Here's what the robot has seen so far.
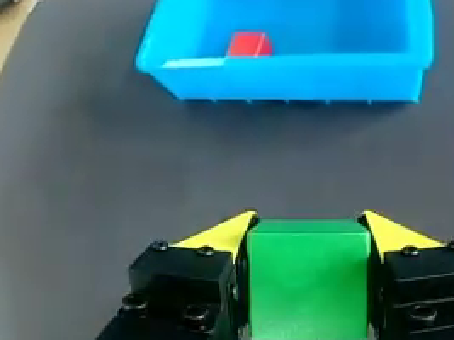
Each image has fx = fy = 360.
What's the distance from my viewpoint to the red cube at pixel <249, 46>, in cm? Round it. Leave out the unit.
29

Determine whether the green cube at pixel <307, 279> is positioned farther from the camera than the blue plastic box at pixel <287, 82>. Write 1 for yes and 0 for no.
0

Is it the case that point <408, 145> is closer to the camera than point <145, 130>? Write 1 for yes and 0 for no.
1

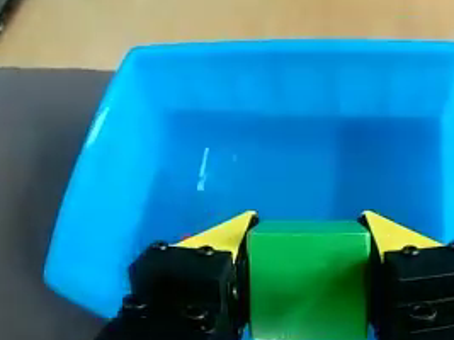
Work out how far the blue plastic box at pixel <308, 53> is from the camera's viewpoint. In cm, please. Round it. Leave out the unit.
19

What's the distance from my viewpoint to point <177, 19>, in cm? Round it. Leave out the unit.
149

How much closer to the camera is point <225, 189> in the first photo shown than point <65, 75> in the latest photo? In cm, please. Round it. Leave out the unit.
10

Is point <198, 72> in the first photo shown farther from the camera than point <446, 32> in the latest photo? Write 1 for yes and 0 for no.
0

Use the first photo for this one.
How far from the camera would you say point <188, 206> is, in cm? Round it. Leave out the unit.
31

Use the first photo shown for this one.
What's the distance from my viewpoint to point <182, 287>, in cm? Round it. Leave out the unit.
8

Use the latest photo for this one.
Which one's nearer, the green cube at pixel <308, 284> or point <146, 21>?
green cube at pixel <308, 284>

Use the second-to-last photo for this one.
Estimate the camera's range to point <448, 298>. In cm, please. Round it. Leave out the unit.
7

